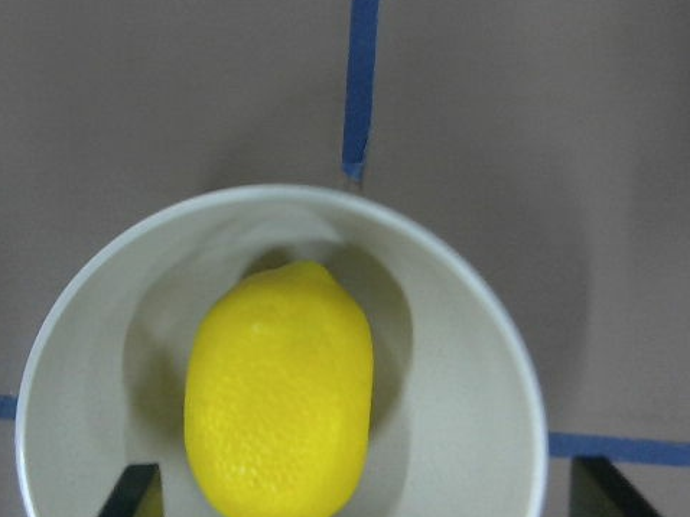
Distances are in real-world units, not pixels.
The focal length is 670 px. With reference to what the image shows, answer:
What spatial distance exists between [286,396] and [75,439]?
0.247 ft

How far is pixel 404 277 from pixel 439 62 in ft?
0.26

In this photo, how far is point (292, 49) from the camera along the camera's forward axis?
246 millimetres

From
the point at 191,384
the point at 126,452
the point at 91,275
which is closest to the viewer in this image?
the point at 91,275

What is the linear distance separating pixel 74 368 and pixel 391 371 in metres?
0.12

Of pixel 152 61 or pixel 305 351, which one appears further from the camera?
pixel 152 61

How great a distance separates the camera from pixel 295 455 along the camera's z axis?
20.6cm

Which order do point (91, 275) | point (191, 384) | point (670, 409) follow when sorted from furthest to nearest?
point (670, 409)
point (191, 384)
point (91, 275)

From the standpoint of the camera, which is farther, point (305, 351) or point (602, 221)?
point (602, 221)

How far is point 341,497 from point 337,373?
4.1cm

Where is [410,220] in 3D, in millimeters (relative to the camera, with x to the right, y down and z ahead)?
(25, -14, 255)

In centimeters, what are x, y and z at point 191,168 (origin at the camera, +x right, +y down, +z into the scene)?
(-5.9, -3.4, 25.3)

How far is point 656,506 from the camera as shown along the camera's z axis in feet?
0.87

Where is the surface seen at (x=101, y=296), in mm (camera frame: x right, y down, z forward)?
(-75, 12, 205)

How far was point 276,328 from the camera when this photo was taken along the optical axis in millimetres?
206

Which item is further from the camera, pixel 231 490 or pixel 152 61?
pixel 152 61

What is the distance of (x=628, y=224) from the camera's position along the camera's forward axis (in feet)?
0.82

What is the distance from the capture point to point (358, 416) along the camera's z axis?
21.5cm

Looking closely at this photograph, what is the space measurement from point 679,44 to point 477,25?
0.235 feet

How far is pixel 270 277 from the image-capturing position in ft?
0.72

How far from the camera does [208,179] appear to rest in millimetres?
253

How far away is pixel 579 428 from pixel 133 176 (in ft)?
0.64

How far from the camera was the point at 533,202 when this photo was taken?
9.88 inches
